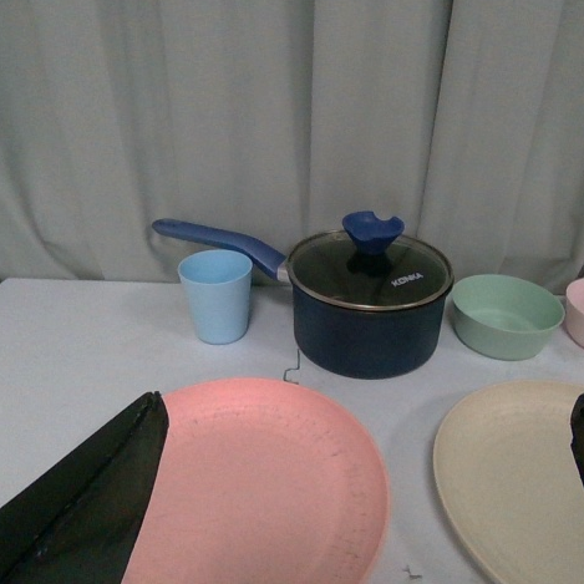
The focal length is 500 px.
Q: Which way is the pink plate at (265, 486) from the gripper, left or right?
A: left
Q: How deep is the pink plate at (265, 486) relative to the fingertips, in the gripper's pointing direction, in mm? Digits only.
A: 179
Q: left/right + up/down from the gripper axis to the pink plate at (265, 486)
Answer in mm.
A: 46 to the left; 251 down
